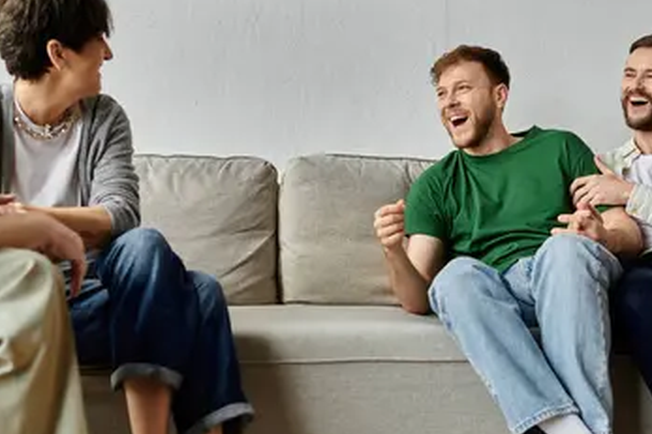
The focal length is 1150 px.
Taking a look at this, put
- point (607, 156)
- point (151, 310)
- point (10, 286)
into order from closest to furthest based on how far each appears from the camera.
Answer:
point (10, 286)
point (151, 310)
point (607, 156)

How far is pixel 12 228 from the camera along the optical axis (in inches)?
61.8

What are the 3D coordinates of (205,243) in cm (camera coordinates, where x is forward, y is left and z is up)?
(269, 28, -6)

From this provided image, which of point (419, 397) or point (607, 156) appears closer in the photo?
point (419, 397)

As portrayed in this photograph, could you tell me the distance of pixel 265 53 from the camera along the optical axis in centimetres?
304

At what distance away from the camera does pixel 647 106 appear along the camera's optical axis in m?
2.62

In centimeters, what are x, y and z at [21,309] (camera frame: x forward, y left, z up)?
(145, 38, -12)

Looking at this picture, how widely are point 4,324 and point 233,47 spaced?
5.62 ft

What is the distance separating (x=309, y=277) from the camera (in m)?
2.69

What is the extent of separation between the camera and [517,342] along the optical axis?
205 cm

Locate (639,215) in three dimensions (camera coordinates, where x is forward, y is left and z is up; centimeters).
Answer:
(240, -66, 0)

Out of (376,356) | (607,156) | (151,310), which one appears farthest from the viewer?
(607,156)

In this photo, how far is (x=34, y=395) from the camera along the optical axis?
1.44 metres

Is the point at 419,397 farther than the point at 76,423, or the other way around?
the point at 419,397

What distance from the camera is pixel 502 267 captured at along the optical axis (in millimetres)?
2382

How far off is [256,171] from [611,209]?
0.86 meters

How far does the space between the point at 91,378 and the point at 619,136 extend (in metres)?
1.66

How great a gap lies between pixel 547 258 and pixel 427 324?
0.28m

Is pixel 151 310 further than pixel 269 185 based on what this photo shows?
No

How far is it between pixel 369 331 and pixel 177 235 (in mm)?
690

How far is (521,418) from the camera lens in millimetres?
2011

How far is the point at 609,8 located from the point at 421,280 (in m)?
1.14

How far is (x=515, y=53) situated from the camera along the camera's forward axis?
307cm
